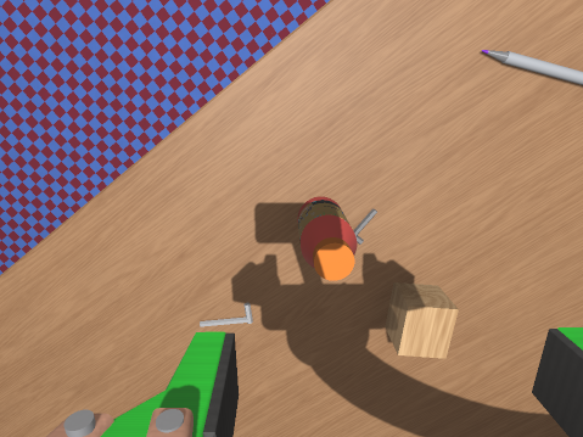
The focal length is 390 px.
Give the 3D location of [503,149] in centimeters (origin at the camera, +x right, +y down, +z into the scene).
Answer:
(20.1, -6.5, 38.3)

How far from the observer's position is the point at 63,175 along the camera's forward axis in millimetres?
1066

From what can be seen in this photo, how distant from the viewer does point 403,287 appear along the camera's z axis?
408 millimetres

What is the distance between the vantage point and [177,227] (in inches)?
15.66

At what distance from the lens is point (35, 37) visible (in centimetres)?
97.3

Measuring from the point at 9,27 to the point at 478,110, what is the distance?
1.115m

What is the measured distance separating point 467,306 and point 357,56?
0.284 metres

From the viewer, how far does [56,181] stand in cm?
107.0

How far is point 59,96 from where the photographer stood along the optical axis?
3.316ft

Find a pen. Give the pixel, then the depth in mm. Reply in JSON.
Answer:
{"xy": [545, 67], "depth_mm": 355}

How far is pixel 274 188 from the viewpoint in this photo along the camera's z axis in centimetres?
38.9

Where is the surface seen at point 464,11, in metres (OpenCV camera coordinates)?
(0.147, -0.176, 0.351)

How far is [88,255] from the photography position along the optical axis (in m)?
0.404

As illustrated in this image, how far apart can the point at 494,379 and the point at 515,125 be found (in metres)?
0.288

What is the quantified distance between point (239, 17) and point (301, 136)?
0.735 meters

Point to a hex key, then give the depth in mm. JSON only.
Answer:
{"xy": [363, 224], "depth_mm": 395}

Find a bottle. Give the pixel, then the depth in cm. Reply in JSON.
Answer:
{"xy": [326, 239], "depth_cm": 29.2}

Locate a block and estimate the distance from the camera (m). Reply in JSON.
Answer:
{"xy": [420, 320], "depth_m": 0.373}
